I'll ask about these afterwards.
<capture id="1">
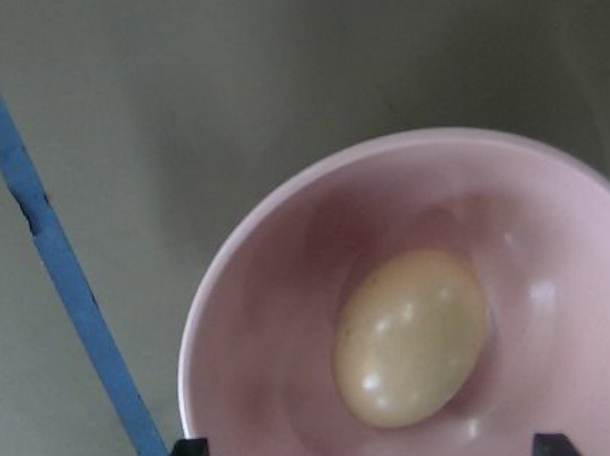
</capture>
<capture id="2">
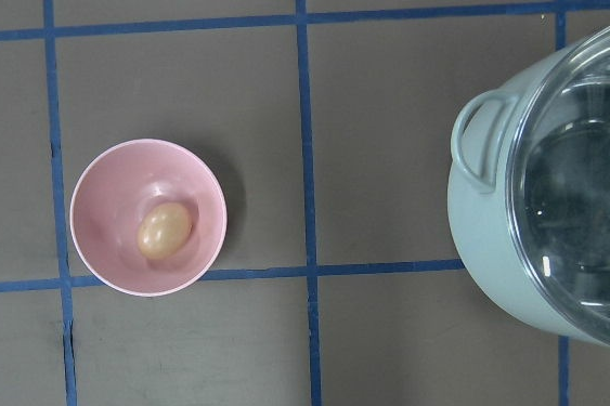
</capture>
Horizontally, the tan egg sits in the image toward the left.
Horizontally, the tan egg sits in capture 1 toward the right.
